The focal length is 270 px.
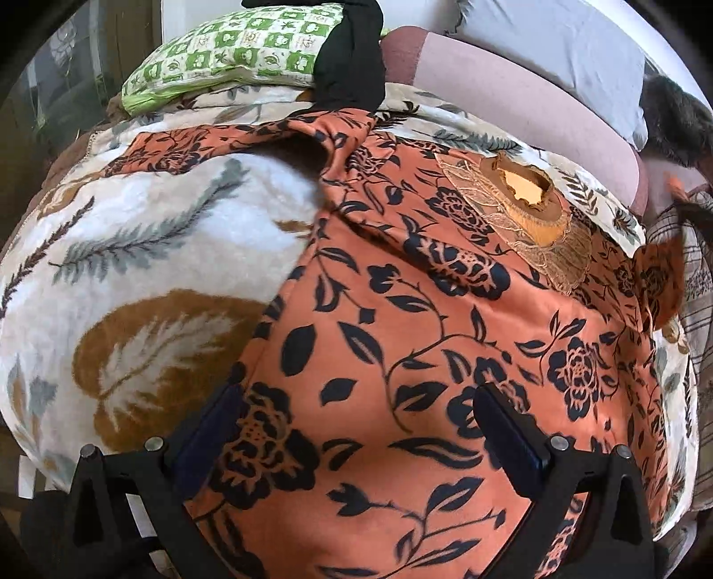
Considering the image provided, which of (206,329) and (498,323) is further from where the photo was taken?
(498,323)

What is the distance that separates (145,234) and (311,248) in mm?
156

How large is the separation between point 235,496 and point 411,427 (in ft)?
0.338

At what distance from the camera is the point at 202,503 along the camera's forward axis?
3.92 inches

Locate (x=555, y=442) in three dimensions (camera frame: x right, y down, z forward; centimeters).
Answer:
(6.3, 4.3, 6.1)

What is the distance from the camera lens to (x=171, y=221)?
0.632 ft

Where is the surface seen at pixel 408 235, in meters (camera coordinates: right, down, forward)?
(0.037, -0.049, 0.184)

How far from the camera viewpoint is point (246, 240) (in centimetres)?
18.8

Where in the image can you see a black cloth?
[352,57]

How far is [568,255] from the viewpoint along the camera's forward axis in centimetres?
26.3

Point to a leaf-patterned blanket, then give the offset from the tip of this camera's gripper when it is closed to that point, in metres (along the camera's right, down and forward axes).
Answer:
[147,249], offset (-0.174, -0.082, 0.046)

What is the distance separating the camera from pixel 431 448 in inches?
5.15

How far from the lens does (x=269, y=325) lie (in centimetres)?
15.8

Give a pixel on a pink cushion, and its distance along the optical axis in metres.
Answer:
(512, 98), 0.369 metres

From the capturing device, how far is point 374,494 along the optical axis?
0.380 ft

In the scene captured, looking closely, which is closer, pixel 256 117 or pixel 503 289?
pixel 503 289

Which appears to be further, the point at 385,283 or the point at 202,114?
the point at 202,114

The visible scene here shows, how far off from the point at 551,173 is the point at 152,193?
626mm

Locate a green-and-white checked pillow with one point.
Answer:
(231,48)

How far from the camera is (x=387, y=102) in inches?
14.36

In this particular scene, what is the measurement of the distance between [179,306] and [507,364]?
22.8 centimetres

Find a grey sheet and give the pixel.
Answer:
(547,45)
